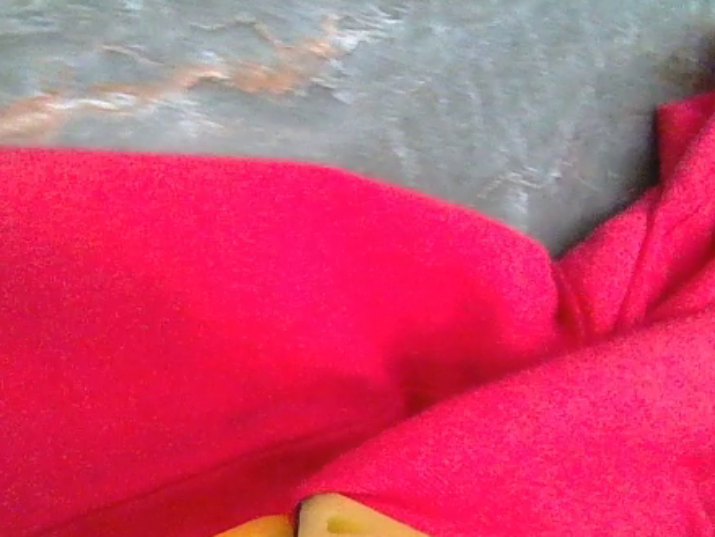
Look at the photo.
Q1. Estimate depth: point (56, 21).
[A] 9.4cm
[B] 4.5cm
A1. A

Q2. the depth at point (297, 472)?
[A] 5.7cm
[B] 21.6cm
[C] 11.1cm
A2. C

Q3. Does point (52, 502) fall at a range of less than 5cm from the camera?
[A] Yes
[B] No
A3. B

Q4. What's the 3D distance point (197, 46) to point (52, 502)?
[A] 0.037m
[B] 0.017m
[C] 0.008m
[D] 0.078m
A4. D

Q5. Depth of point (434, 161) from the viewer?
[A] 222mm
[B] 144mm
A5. B

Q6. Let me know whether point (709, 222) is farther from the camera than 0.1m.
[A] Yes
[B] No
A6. A

